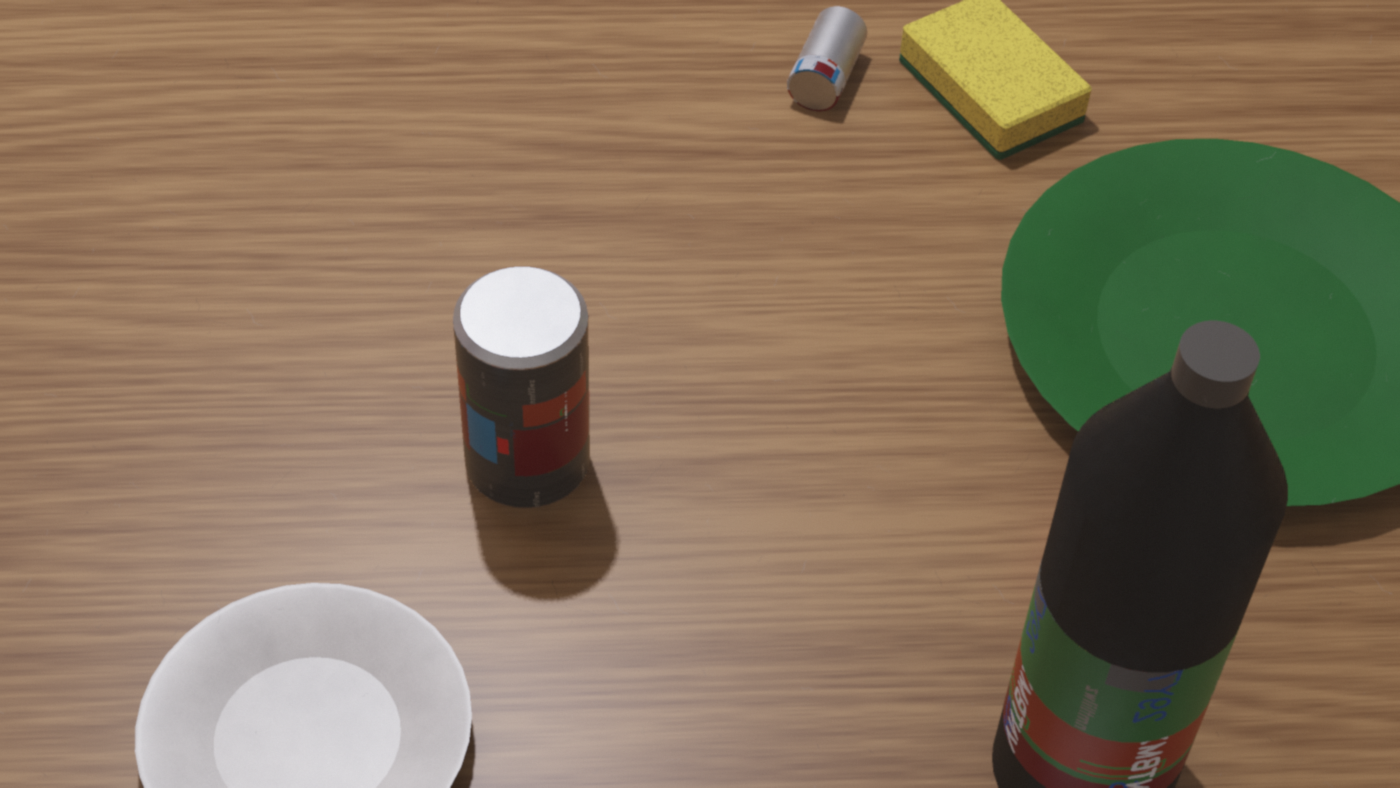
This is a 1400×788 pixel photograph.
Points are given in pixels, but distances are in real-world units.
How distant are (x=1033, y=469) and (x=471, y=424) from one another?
30.2 cm

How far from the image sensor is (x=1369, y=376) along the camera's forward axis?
1.232 m

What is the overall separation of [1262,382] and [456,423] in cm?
44.2

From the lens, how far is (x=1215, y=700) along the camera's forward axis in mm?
1102

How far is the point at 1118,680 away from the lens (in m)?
0.937

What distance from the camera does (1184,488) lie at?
0.855 m

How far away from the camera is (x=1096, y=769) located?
3.258ft

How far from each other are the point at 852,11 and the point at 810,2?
59 millimetres

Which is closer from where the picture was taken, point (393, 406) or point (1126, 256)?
point (393, 406)

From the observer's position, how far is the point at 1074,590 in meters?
0.916

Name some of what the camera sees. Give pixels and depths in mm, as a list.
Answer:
- plate [1237, 263]: 1282 mm
- bottle [1144, 576]: 879 mm

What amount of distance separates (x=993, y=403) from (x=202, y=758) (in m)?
0.459

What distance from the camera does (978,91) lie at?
4.362ft

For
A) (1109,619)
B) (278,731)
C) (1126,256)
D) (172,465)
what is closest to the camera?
(1109,619)

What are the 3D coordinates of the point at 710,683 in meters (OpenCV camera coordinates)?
(0.005, 0.143, 1.098)

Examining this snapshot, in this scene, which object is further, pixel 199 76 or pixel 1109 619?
pixel 199 76

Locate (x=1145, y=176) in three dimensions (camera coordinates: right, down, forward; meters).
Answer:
(0.262, -0.128, 1.307)

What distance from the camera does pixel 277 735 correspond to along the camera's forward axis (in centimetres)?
106.8
